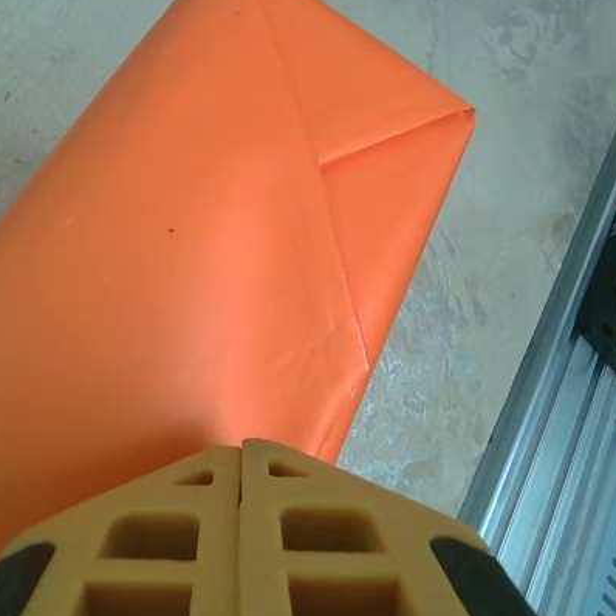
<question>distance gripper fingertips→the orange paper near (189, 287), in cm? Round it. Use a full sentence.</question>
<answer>The gap from the gripper tips to the orange paper near (189, 287) is around 3cm.</answer>
